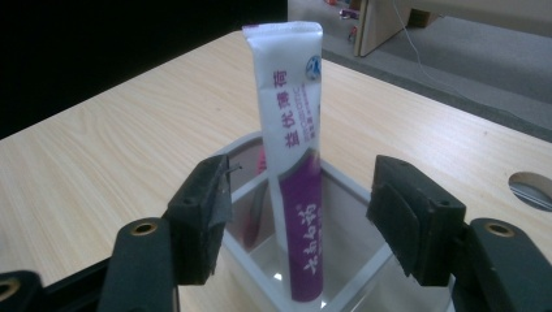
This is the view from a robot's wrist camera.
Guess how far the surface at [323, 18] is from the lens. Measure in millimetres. 2158 millimetres
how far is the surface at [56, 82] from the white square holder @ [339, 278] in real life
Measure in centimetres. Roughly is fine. 66 centimetres
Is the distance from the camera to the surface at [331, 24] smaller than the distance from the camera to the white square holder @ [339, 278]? no
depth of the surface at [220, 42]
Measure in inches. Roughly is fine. 22 inches
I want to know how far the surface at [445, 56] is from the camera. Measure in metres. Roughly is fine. 1.72 metres
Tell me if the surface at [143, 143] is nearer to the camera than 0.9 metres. yes
